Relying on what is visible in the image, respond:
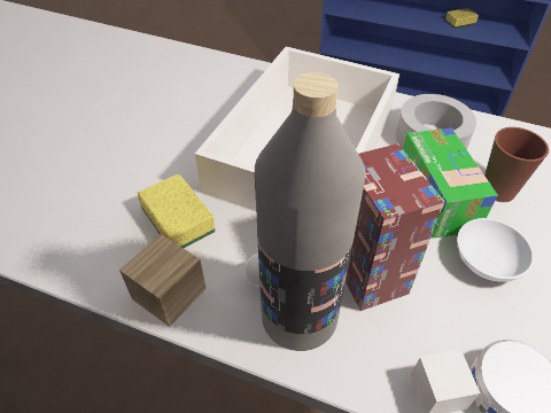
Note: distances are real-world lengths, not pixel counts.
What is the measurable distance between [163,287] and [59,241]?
0.20 meters

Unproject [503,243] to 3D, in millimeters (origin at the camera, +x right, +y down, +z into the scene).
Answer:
(297, 48, 597)

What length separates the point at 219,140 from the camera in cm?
65.0

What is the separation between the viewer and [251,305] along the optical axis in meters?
0.55

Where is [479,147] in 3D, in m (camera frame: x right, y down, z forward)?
(0.329, -0.095, 0.735)

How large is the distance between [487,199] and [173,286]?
0.39 metres

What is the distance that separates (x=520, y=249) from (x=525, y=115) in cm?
157.6

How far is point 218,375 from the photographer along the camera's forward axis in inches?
47.22

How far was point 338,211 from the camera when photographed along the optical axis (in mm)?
348

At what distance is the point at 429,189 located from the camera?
444 mm

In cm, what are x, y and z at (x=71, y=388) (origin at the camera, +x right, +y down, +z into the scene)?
(-49.2, 44.1, 118.6)

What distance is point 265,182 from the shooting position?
351mm

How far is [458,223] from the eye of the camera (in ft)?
1.96

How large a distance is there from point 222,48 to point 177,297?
193.1 centimetres

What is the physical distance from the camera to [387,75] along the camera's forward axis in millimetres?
741

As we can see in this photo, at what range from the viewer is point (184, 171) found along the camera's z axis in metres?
0.70
